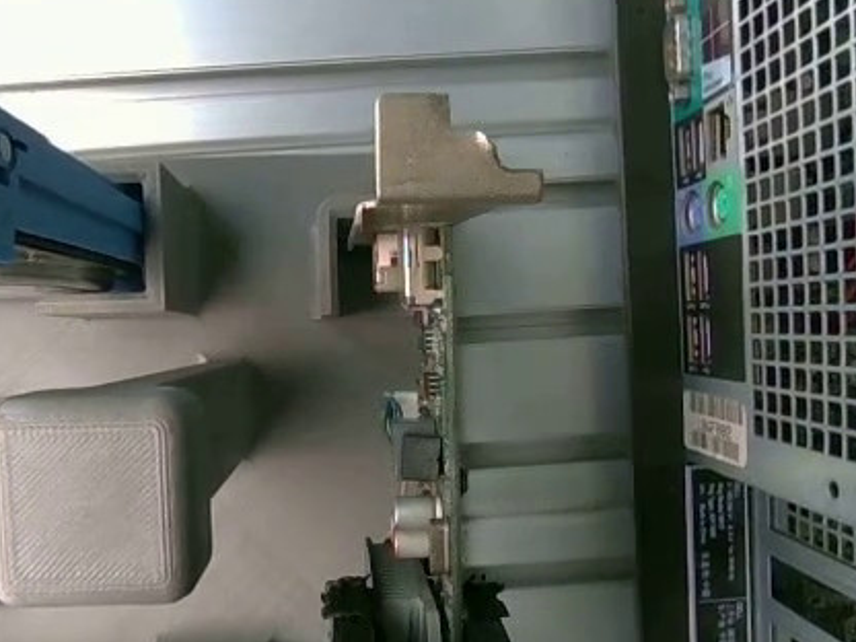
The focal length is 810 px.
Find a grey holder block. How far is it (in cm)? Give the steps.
Location: (103, 478)
Edge pixels: (119, 383), (119, 603)
Apparent size = 603 - 383 = 220 px
Physical size ≈ 3.0 cm
Distance = focal length * physical size / apparent size = 810 * 3.0 / 220 = 11.0 cm
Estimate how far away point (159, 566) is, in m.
0.11
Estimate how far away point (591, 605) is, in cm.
25.9
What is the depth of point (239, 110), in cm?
24.7
